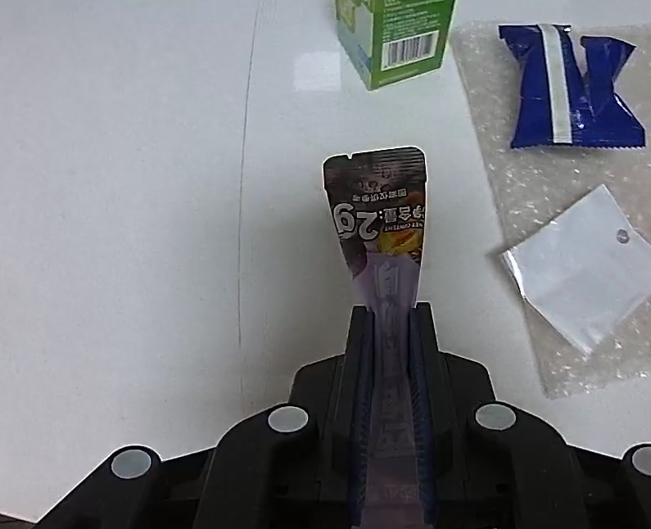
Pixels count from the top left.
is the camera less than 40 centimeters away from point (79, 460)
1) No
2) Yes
2
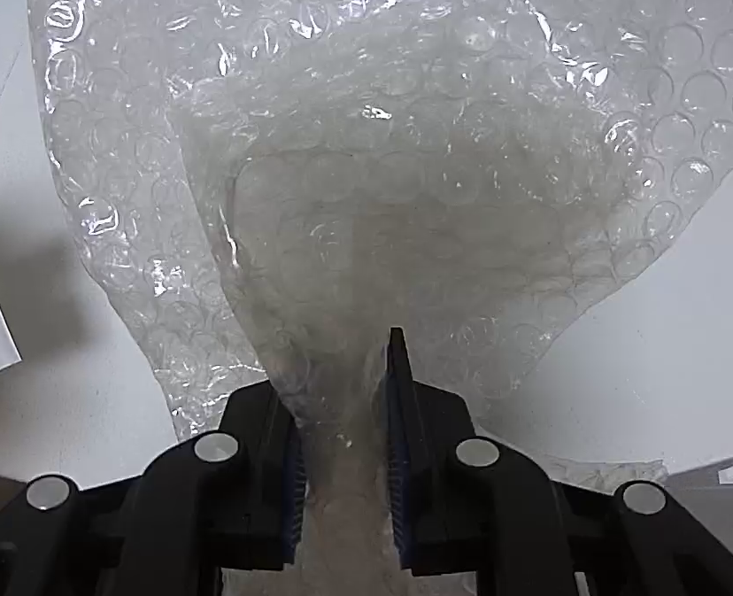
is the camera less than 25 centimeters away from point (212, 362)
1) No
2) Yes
2
